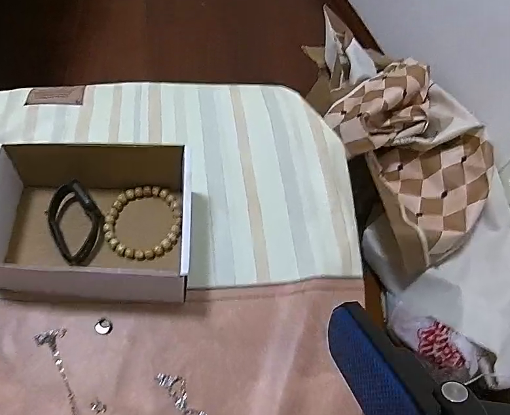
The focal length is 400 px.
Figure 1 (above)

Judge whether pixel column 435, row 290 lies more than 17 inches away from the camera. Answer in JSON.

{"value": true}

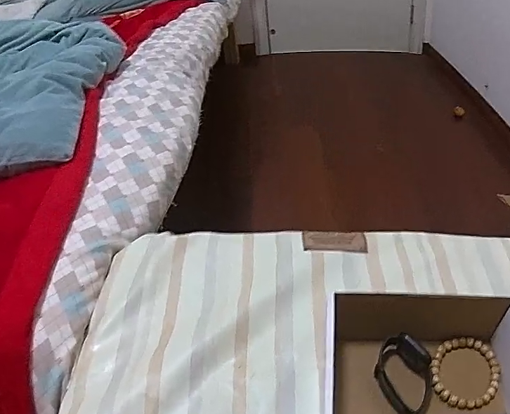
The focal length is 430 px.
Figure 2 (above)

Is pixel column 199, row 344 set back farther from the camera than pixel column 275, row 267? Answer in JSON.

{"value": false}

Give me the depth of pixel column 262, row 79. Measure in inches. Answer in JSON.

{"value_in": 79.6}

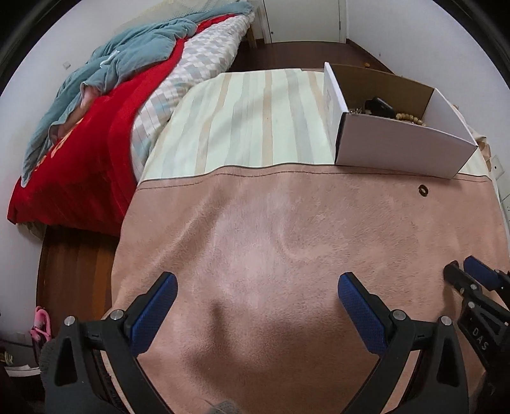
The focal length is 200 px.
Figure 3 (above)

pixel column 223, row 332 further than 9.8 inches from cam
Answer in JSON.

{"value": false}

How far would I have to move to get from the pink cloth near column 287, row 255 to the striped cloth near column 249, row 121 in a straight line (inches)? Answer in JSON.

{"value_in": 7.0}

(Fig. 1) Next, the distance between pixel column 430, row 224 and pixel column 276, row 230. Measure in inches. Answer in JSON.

{"value_in": 16.5}

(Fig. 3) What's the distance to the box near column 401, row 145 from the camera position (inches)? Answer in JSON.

{"value_in": 5.5}

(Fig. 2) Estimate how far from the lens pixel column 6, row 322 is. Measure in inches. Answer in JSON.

{"value_in": 14.9}

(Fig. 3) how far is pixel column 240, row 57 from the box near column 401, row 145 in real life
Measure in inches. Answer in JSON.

{"value_in": 73.6}

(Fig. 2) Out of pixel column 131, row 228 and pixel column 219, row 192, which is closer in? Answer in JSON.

{"value": "pixel column 131, row 228"}

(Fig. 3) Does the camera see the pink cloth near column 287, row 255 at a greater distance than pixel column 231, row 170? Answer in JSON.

{"value": false}

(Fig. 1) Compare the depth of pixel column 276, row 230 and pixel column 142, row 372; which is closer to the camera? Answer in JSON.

{"value": "pixel column 142, row 372"}

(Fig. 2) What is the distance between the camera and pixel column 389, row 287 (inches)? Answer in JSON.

{"value_in": 17.1}

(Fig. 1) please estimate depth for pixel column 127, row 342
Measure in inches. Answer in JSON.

{"value_in": 12.2}

